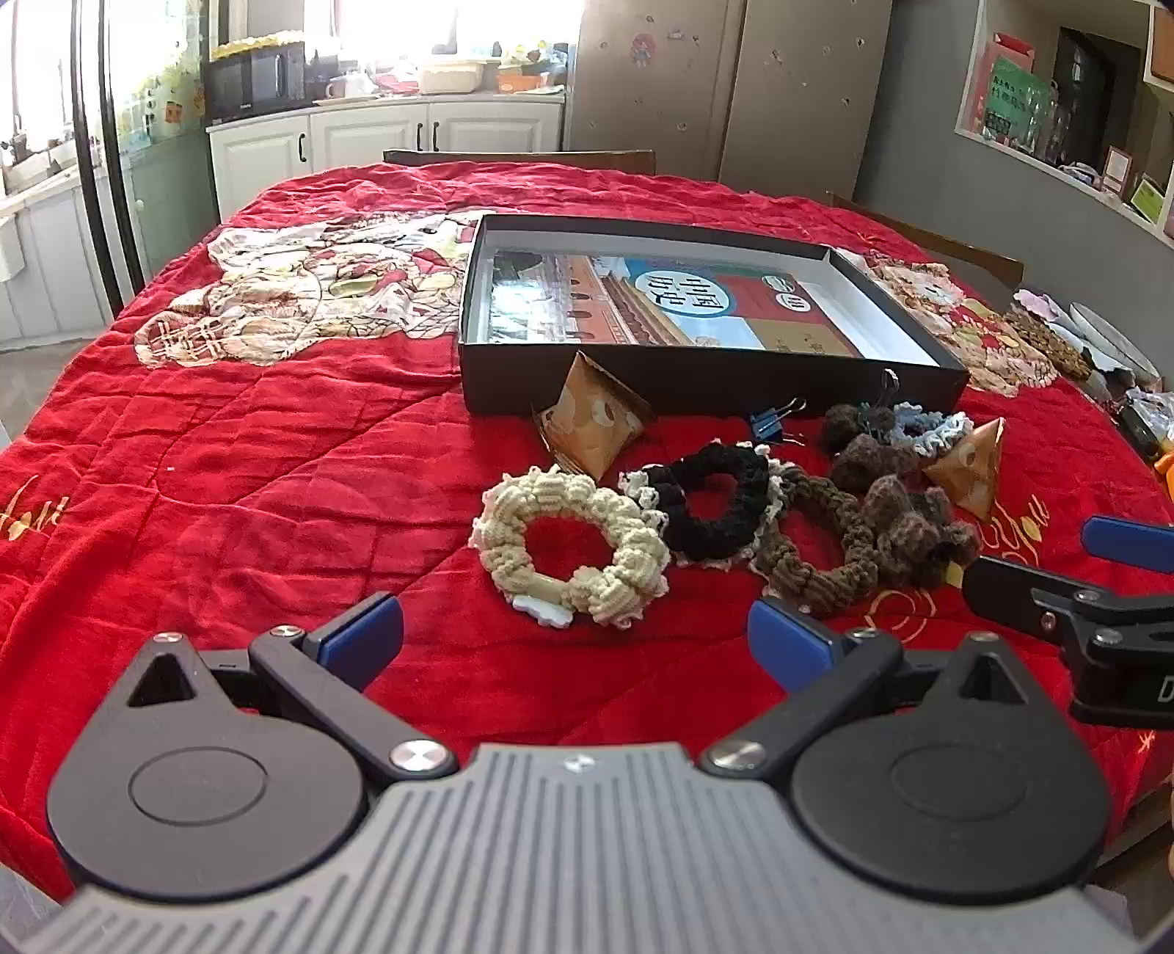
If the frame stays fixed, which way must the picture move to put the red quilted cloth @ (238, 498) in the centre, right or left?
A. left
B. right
B
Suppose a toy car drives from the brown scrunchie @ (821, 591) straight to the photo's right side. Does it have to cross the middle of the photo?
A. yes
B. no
B
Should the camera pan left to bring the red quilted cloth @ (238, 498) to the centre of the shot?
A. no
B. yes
B
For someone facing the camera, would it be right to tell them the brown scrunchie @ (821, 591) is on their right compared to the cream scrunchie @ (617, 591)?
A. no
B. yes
A
